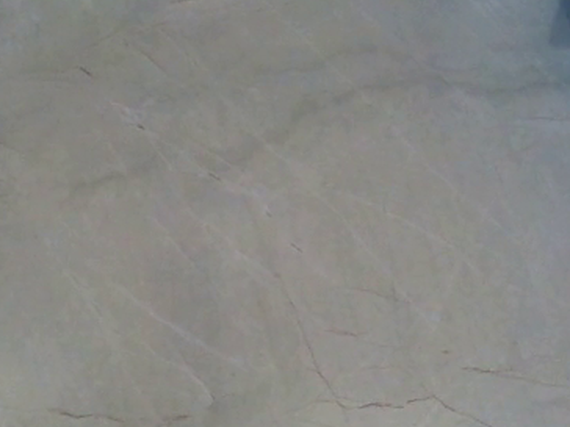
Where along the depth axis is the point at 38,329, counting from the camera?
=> The camera is 20.9 cm from the point at 38,329.
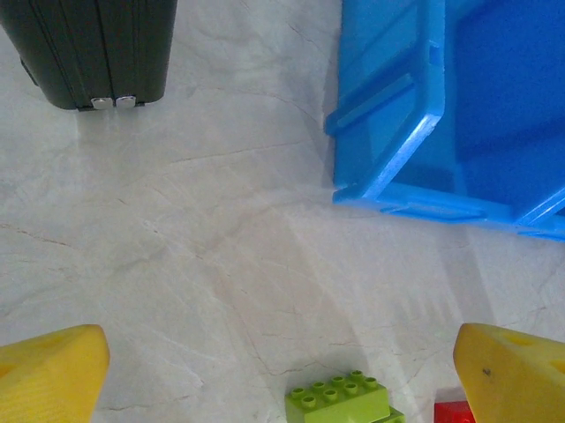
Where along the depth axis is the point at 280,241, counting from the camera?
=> The camera is 25.2 cm from the point at 280,241.
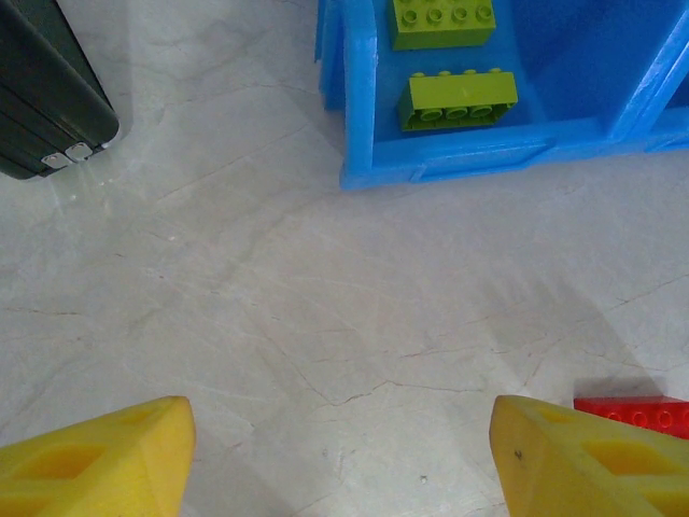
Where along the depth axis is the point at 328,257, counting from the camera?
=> The camera is 25.8 cm from the point at 328,257.
